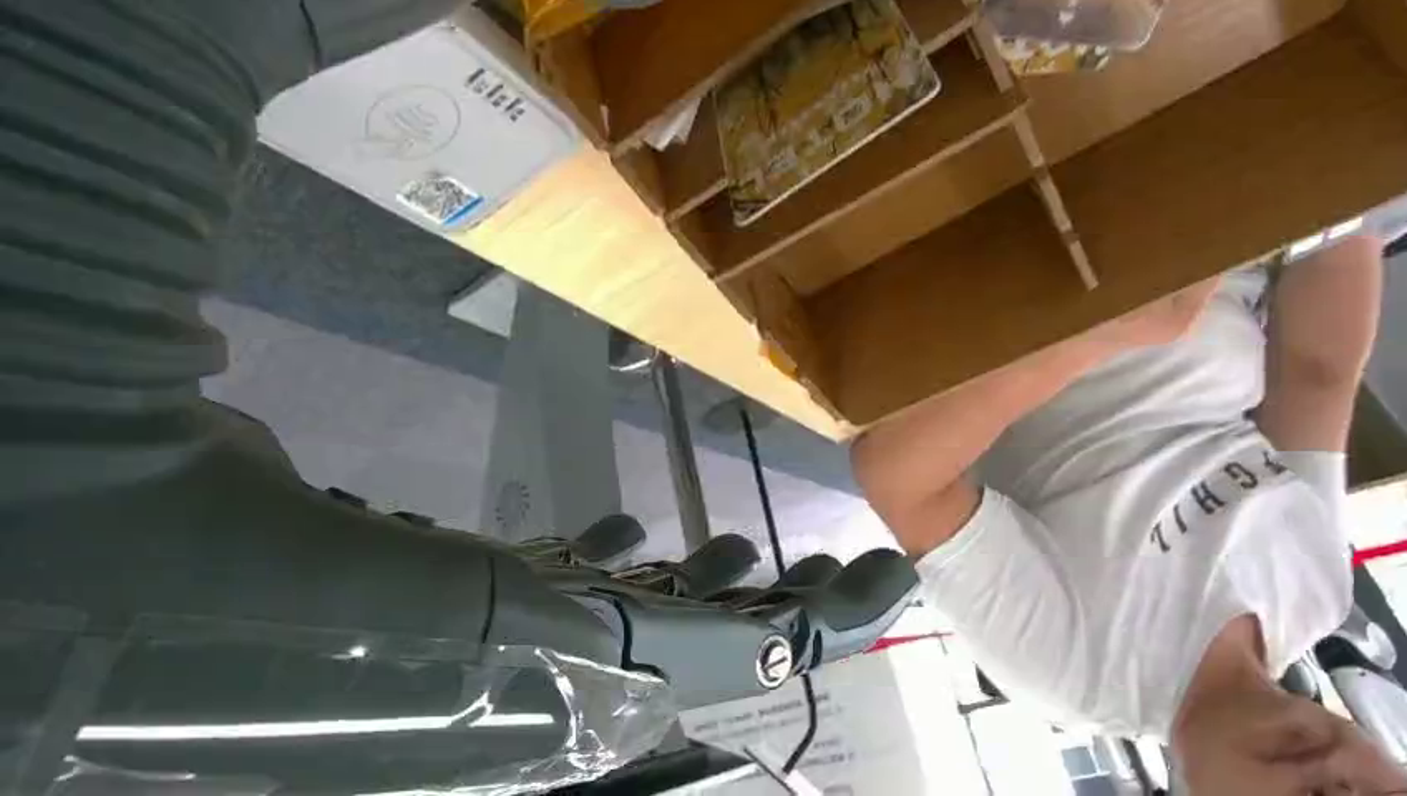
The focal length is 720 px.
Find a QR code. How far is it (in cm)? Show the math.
Pixel: (437, 194)
Endpoints: (414, 182), (468, 214)
Size in pixels = sqrt((468 - 414)**2 + (214 - 182)**2) = 63 px
Real size ~ 2.3 cm
Distance from the camera = focal length * real size / size in pixels = 720 * 2.3 / 63 = 26.3 cm
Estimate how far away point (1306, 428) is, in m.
0.720
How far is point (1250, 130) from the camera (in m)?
0.217
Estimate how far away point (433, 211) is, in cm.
27.5
